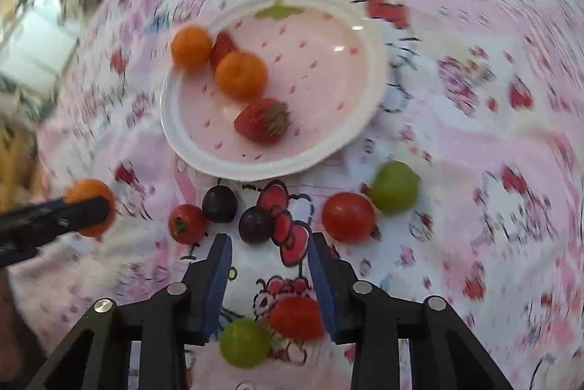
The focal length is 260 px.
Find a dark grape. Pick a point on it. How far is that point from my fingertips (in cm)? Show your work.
Where the fingertips would meet: pixel (271, 246), depth ≈ 12.9 cm
Dark grape: pixel (256, 226), depth ≈ 16.7 cm
Ahead = object depth − fingertip depth = 16.7 − 12.9 = 3.8 cm
Right of the fingertips ≈ -1.0 cm
Down from the fingertips ≈ -0.3 cm
Total distance = √(ahead² + right² + down²) = √(3.8² + (-1.0)² + (-0.3)²) = 3.9 cm
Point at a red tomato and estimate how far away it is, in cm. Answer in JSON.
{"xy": [296, 317], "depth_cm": 12.9}
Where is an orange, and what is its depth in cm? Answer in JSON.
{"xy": [89, 190], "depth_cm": 15.0}
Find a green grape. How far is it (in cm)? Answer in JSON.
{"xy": [245, 341], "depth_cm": 12.8}
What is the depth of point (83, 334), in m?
0.050
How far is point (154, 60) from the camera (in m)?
0.267
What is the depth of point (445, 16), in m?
0.154
